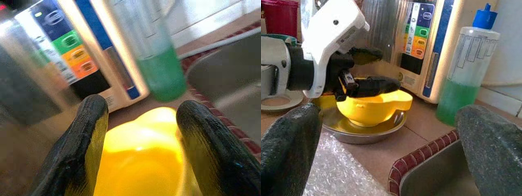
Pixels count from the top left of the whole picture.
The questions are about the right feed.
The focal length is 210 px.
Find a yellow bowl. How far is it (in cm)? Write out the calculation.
Position in the image: (372, 105)
Endpoints: (341, 113), (411, 104)
Size in the image = √((411 - 341)² + (113 - 104)²) = 71 px
Actual size ≈ 11.1 cm
Distance = focal length × actual size / size in the image = 210 × 11.1 / 71 = 32.8 cm
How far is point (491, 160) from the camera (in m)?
0.073
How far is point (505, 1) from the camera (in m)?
0.443
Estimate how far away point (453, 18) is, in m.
0.350
